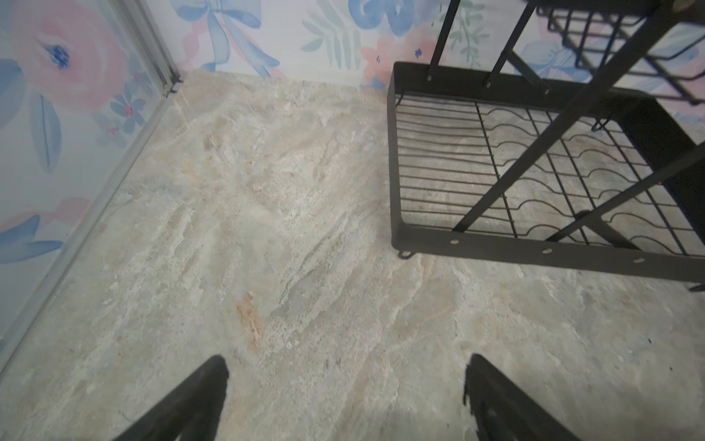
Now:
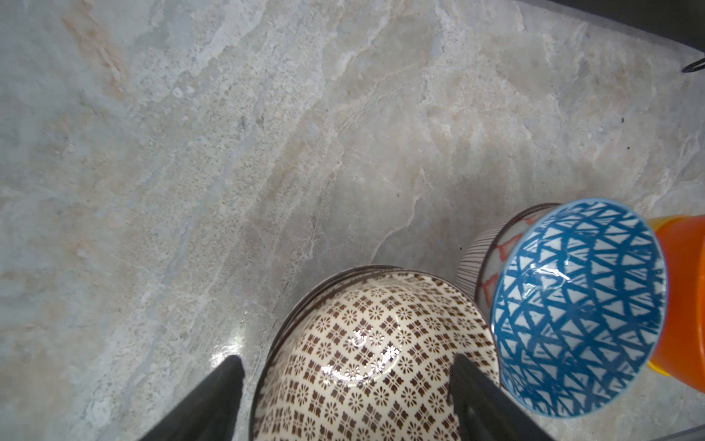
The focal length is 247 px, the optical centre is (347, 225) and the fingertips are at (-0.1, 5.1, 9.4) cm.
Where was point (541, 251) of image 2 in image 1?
out of view
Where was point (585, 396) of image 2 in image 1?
out of view
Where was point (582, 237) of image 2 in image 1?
out of view
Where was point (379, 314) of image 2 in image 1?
out of view
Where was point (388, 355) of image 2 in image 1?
out of view
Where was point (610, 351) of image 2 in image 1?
out of view
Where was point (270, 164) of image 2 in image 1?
[344, 397]
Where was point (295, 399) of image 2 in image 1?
out of view
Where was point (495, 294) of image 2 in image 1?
out of view
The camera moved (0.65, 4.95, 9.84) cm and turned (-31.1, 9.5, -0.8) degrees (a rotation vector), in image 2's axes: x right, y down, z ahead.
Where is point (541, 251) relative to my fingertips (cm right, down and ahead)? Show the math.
Match in image 1: out of view, so can't triangulate
Estimated depth ≈ 19.0 cm
Right of the camera = (x − centre x) × depth / focal length = (541 − 347) × 19.0 / 247 = 14.9 cm
Down from the camera = (y − centre y) × depth / focal length = (251 − 225) × 19.0 / 247 = 2.0 cm
Offset = (right, down, depth) − fingertips = (14.9, 2.0, 19.0) − (-0.1, 5.1, 9.4) = (15.0, -3.1, 9.6) cm
If I closed now, would that point be between the fingertips? no
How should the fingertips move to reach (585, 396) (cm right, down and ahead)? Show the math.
Match in image 1: out of view, so can't triangulate
Estimated depth ≈ 15.0 cm
Right of the camera ≈ 14.6 cm
Down from the camera ≈ 9.7 cm
Offset = (right, down, depth) − fingertips = (14.6, 9.7, 15.0) − (-0.1, 5.1, 9.4) = (14.7, 4.6, 5.6) cm
If I closed now, would that point be between the fingertips? no
